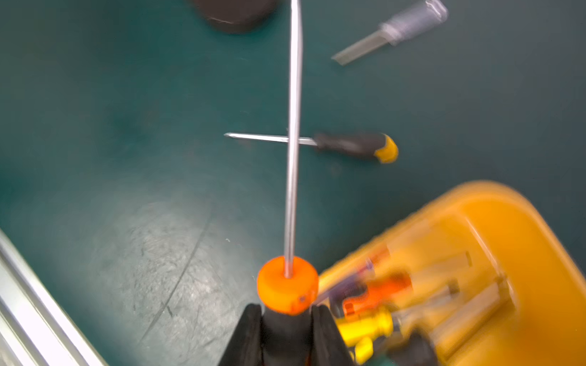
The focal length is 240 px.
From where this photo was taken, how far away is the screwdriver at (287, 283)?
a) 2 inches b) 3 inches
b) 3 inches
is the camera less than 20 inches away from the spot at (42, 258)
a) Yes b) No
a) Yes
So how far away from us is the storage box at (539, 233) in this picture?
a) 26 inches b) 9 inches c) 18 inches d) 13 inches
b) 9 inches
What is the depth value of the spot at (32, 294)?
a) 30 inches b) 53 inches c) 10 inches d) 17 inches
c) 10 inches
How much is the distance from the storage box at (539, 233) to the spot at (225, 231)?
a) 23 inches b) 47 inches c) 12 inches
c) 12 inches
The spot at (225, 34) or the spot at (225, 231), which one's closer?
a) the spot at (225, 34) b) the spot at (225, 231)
b) the spot at (225, 231)
